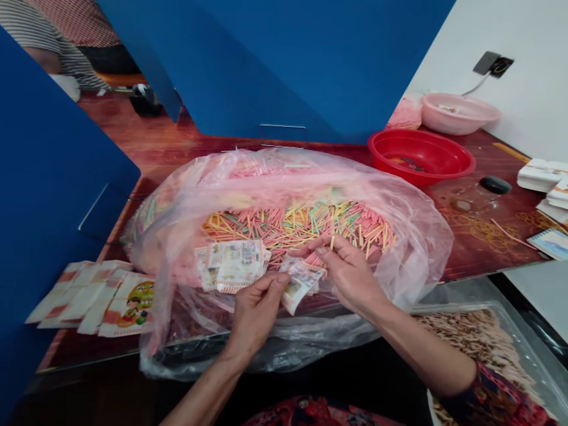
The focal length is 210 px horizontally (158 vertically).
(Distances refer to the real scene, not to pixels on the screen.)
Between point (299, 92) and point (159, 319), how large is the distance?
2.286 ft

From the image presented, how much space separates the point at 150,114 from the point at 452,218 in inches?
43.98

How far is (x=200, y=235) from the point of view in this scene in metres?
0.418

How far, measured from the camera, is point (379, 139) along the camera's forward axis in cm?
58.5

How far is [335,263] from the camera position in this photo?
264 millimetres

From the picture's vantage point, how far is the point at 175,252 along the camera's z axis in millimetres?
355

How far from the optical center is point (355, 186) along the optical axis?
1.452 ft

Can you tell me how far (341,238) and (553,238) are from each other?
63.3 cm

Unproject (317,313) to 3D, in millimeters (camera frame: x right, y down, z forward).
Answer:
(58, 221, 345)

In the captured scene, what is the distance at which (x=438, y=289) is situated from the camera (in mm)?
969

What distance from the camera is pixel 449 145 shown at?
57.0cm

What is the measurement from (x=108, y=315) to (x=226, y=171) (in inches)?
13.57

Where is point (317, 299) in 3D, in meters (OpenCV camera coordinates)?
(0.061, 0.208, 0.376)

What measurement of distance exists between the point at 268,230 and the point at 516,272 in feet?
4.324

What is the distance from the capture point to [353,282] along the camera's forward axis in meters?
0.236

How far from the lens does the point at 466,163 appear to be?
530 millimetres

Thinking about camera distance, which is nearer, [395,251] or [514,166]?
[395,251]

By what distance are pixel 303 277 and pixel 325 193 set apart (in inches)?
10.33

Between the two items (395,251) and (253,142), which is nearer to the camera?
(395,251)

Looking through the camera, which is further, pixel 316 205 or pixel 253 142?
pixel 253 142

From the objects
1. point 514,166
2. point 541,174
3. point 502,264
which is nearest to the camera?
point 502,264

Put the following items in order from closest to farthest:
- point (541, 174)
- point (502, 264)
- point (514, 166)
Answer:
point (502, 264) → point (541, 174) → point (514, 166)

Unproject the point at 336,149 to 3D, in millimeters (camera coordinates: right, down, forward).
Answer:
(191, -301, 713)
